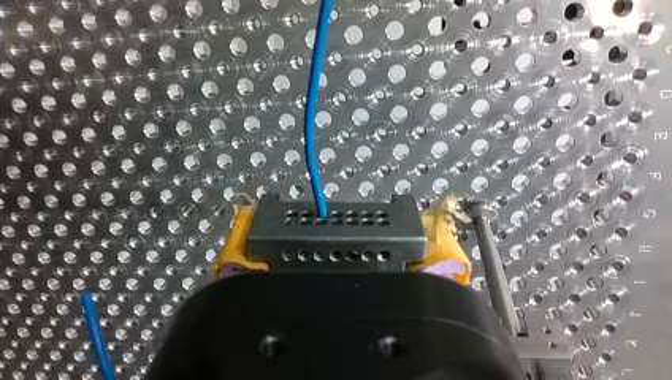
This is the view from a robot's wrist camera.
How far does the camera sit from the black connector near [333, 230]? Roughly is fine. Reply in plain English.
From the lens, the black connector near [333, 230] is about 12 centimetres away.
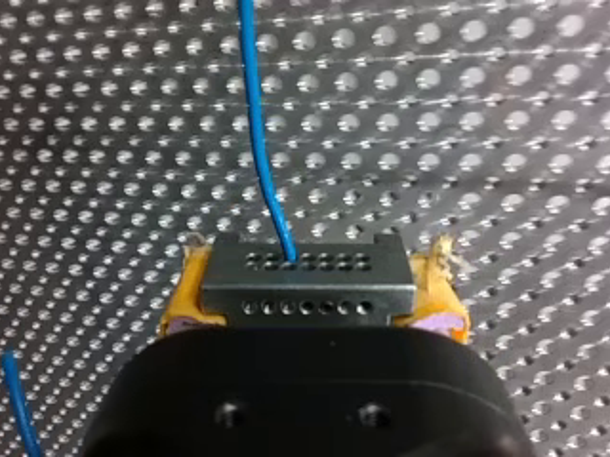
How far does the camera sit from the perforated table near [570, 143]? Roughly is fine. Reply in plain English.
From the lens, the perforated table near [570, 143] is about 26 centimetres away.
